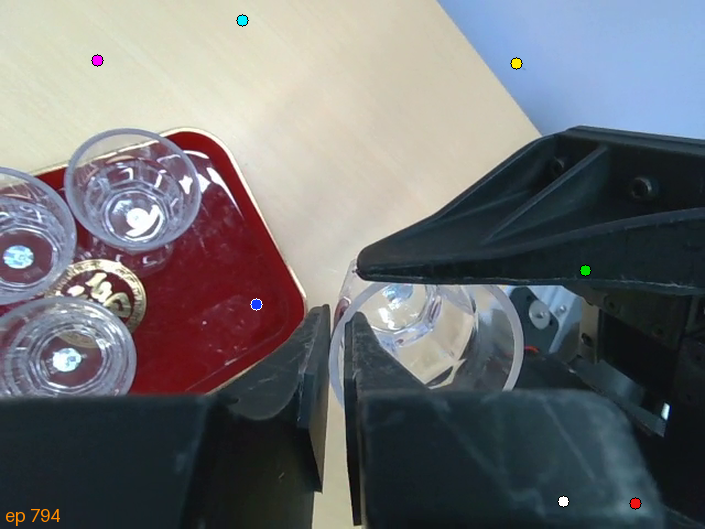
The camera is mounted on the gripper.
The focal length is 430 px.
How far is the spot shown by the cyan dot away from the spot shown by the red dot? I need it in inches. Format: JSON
{"answer_in": 15.6}
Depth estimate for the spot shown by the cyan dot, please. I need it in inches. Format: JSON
{"answer_in": 13.5}
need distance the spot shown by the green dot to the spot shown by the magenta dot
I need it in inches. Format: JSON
{"answer_in": 12.9}
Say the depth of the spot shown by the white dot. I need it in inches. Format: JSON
{"answer_in": 1.1}
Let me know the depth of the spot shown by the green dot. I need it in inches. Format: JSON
{"answer_in": 4.0}
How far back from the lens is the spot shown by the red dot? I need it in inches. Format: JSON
{"answer_in": 1.1}
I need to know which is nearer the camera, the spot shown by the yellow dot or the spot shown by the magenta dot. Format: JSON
{"answer": "spot shown by the magenta dot"}
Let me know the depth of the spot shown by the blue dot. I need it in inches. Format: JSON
{"answer_in": 12.3}
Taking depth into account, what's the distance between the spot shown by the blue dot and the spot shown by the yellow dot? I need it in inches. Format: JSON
{"answer_in": 15.9}
